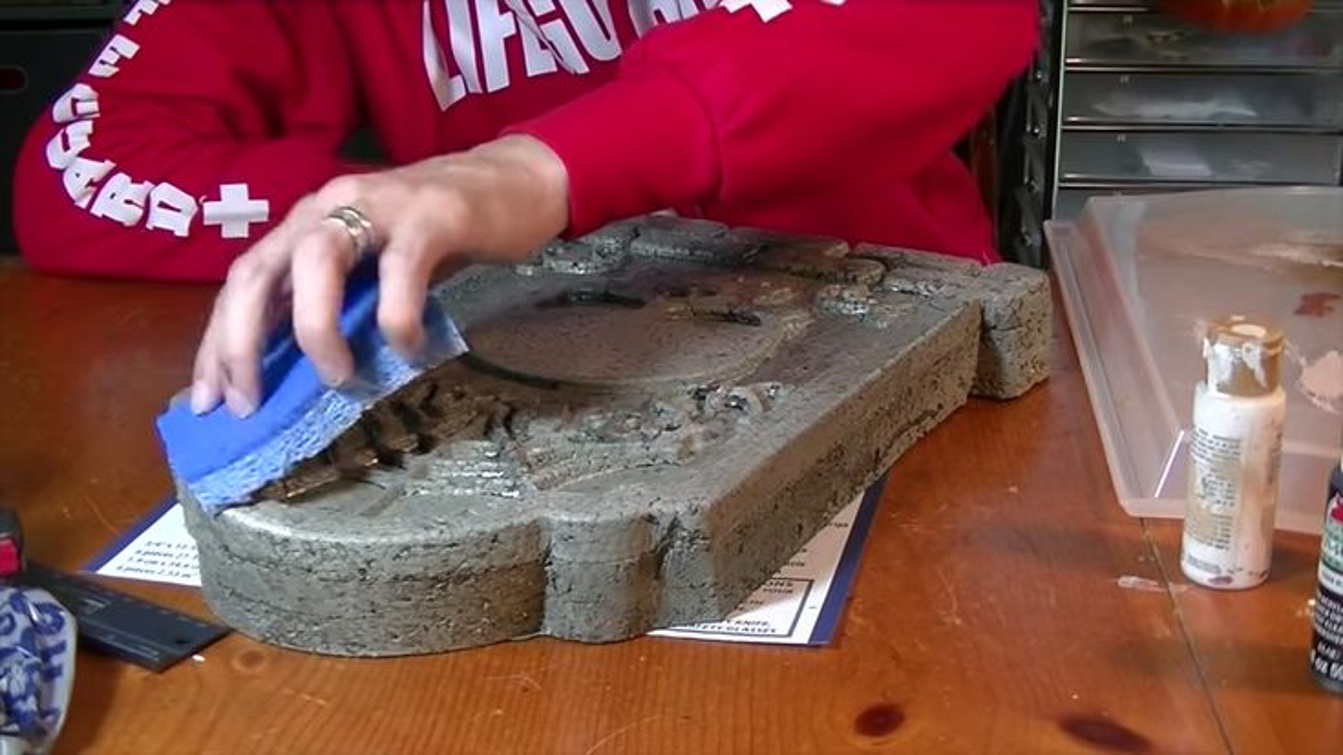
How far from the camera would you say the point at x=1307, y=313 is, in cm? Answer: approx. 136 centimetres
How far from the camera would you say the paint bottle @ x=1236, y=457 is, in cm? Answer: approx. 109 centimetres
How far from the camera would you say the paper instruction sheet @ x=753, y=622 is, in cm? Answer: approx. 111 centimetres
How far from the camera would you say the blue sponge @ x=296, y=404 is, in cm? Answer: approx. 111 centimetres
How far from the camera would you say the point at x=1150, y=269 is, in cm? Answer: approx. 143 centimetres
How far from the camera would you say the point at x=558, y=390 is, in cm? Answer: approx. 119 centimetres
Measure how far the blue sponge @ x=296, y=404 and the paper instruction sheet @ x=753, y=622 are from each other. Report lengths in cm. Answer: approx. 21 centimetres
